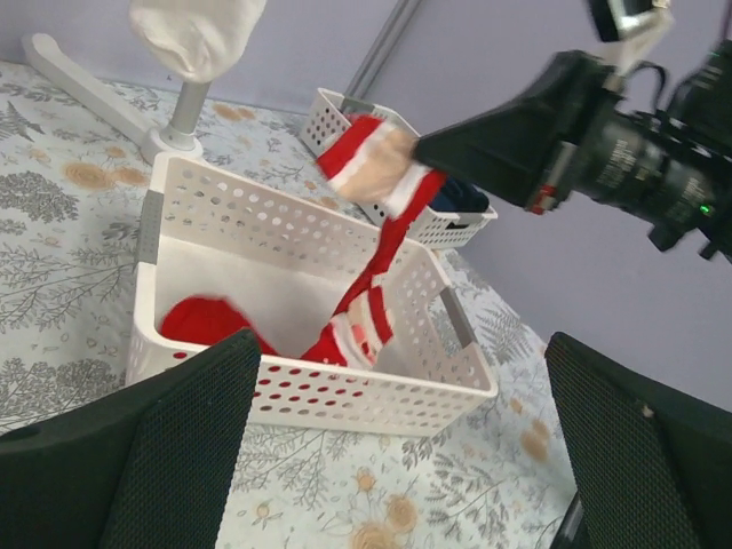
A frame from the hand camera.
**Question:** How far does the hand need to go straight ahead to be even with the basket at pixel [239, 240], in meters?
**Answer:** 0.255

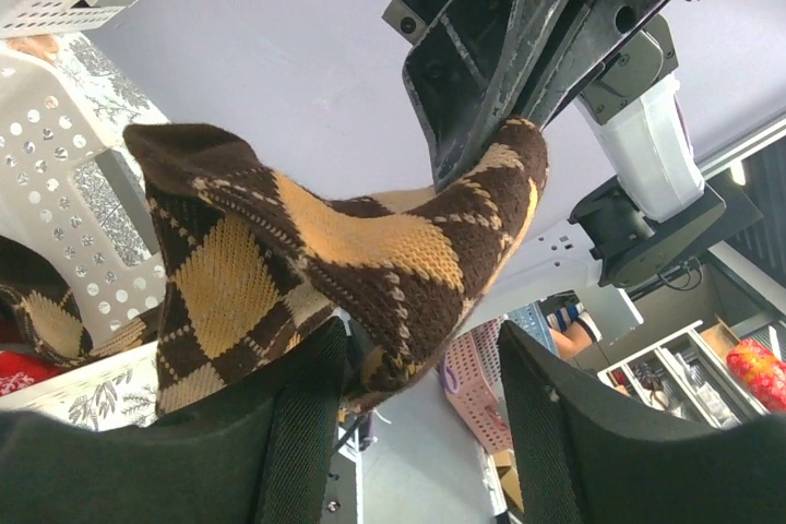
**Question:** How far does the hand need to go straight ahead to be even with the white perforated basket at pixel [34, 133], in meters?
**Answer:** 0.189

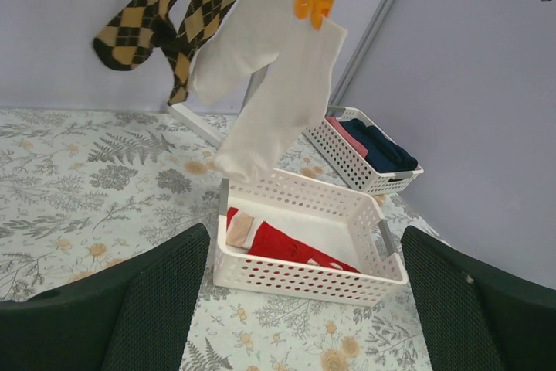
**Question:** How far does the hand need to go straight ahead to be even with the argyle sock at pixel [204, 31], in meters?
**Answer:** 0.410

